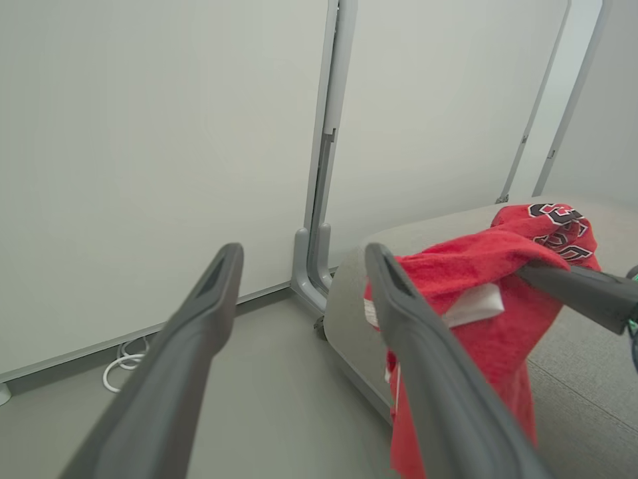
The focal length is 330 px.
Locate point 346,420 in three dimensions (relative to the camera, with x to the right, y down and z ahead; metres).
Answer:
(0.055, 0.357, 0.648)

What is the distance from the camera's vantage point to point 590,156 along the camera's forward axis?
1.203 m

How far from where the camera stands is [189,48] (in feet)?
1.725

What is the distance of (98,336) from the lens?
643 millimetres

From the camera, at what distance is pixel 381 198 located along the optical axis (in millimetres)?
1001

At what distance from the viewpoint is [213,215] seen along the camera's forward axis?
2.247ft

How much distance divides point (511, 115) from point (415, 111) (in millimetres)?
598

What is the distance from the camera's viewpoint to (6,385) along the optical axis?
1.952ft

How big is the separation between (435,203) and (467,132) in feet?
0.883

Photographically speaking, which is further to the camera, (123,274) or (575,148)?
(575,148)

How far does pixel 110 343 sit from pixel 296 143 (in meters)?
0.581

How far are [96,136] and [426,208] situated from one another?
1.013 metres

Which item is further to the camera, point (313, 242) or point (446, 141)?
point (446, 141)

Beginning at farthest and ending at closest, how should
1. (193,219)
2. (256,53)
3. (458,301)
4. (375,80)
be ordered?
(375,80)
(193,219)
(256,53)
(458,301)

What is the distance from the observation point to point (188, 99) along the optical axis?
22.02 inches

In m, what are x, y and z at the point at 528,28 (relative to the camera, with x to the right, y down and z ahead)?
(0.723, -0.727, 1.070)

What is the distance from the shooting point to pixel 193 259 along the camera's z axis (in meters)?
0.700

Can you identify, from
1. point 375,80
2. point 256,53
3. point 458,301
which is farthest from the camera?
point 375,80

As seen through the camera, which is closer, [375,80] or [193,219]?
[193,219]

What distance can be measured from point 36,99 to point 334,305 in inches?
22.97

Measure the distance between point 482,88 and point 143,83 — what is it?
1.027 m

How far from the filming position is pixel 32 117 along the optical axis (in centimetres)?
44.1

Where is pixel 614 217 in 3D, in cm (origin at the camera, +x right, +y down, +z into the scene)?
(76.8, -5.8, 82.4)
